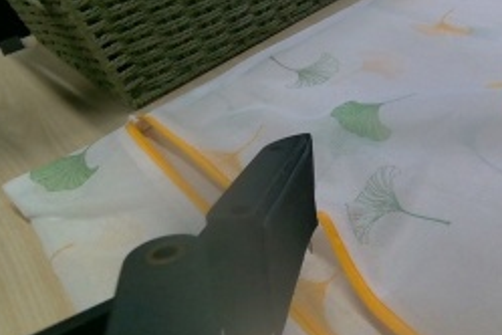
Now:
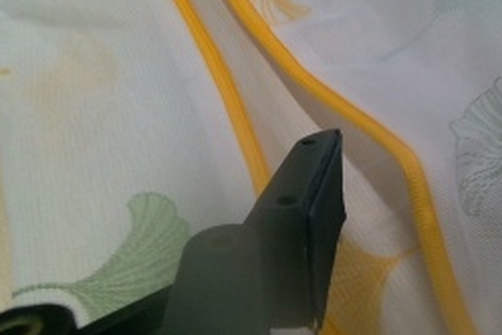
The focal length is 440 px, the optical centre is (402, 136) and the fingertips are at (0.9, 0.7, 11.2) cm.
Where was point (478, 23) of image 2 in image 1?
[354, 156]
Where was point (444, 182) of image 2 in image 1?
[345, 229]
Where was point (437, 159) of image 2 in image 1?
[340, 219]
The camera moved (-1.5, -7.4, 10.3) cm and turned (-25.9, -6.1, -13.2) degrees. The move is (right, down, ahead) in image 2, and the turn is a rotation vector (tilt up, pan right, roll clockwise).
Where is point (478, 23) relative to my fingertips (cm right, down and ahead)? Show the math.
Match in image 1: (354, 156)
Lens distortion: small
Corrected for the turn = (354, 156) rotated by (25.9, 6.1, 13.2) degrees = (420, -59)
Parallax in y = -59 − 23 = -82 px
Pixels from centre = -59 − 136 = -195 px
Depth = (focal length × move down − pixels from centre × move ahead) ÷ parallax = (440 × (-7.4) − (-195) × 10.3) ÷ (-82) = (-3256 − (-2008.5)) ÷ (-82) = -1247.5 ÷ (-82) = 15.2 cm
Right of the camera = (x − centre x) × depth ÷ focal length = (478 − 402) × 15.2 ÷ 440 = 2.6 cm
Down from the camera = (y − centre y) × depth ÷ focal length = (23 − 136) × 15.2 ÷ 440 = -3.9 cm
From the fingertips = (right, down, depth) − fingertips = (2.6, -3.9, 15.2) − (0.9, 0.7, 11.2) = (1.7, -4.6, 4.0) cm
Would closing now pinch that exact spot? no
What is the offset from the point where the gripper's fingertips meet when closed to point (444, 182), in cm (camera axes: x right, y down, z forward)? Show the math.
Match in image 1: (345, 229)
Lens distortion: small
Corrected for the turn = (345, 229) rotated by (25.9, 6.1, 13.2) degrees = (396, 18)
Parallax in y = 18 − 182 = -164 px
Pixels from centre = 18 − 136 = -118 px
Depth = (focal length × move down − pixels from centre × move ahead) ÷ parallax = (440 × (-7.4) − (-118) × 10.3) ÷ (-164) = (-3256 − (-1215.4)) ÷ (-164) = -2040.6 ÷ (-164) = 12.4 cm
Right of the camera = (x − centre x) × depth ÷ focal length = (444 − 402) × 12.4 ÷ 440 = 1.2 cm
Down from the camera = (y − centre y) × depth ÷ focal length = (182 − 136) × 12.4 ÷ 440 = 1.3 cm
From the fingertips = (right, down, depth) − fingertips = (1.2, 1.3, 12.4) − (0.9, 0.7, 11.2) = (0.3, 0.6, 1.2) cm
Would closing now pinch that exact spot? maybe
